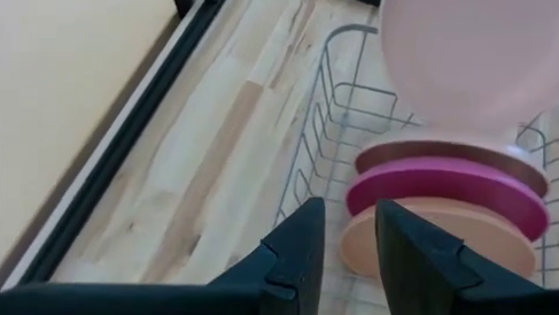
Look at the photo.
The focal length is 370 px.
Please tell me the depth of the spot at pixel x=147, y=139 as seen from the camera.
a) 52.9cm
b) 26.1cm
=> a
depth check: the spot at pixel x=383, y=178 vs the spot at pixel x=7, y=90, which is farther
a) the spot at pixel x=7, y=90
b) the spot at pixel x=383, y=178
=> a
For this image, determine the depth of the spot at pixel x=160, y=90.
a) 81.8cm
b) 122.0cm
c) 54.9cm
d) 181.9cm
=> c
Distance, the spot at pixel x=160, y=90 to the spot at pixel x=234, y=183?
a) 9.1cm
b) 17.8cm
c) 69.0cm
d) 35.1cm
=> b
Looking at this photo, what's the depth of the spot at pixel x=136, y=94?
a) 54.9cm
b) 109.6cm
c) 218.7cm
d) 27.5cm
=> a
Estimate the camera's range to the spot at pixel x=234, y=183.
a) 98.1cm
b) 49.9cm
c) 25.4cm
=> b
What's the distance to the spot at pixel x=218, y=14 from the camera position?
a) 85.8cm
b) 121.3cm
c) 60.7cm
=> c
